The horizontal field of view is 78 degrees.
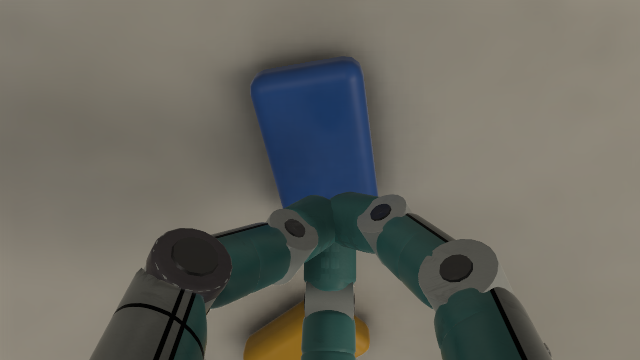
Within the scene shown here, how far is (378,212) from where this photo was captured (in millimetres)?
97

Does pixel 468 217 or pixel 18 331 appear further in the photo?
pixel 18 331

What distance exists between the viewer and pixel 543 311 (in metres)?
0.198

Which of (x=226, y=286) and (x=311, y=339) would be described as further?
(x=311, y=339)

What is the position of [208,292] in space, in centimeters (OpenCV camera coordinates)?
(-2.0, 2.0, 6.9)

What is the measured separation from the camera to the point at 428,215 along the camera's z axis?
168mm

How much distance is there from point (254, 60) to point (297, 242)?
7.3 centimetres

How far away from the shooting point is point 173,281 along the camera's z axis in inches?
2.61

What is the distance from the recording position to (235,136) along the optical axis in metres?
0.151

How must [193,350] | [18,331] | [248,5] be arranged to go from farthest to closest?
[18,331] → [248,5] → [193,350]

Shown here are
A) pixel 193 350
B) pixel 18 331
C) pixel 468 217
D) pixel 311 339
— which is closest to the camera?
pixel 193 350

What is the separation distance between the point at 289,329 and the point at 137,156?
105mm

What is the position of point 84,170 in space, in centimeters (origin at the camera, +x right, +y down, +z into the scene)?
(-9.7, -0.4, 16.2)

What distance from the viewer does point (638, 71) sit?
5.22 inches

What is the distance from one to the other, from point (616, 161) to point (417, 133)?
7.8 cm

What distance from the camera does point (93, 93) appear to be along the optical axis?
0.473 feet

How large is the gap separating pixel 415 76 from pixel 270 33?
5.2cm

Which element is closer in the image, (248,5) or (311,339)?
(311,339)

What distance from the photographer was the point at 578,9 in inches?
4.85

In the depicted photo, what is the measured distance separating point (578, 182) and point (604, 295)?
0.073 m

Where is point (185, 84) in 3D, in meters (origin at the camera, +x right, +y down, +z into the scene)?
(-0.048, -0.034, 0.141)

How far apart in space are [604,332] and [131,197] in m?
0.243

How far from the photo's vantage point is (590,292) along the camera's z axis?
189 millimetres
